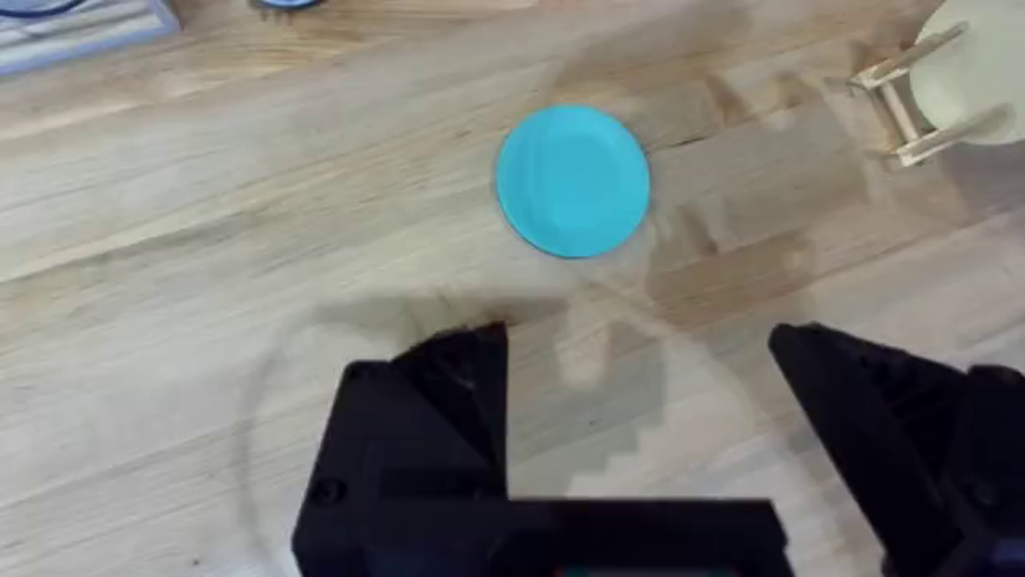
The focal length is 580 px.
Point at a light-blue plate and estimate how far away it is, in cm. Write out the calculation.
Location: (570, 178)
Opposite edges: (573, 104), (573, 257)
Apparent span = 257 - 104 = 153 px
Physical span ~ 11.6 cm
Distance = focal length * physical span / apparent span = 580 * 11.6 / 153 = 44.0 cm
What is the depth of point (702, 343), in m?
0.436
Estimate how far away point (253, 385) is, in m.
0.392
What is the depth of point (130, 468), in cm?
37.6
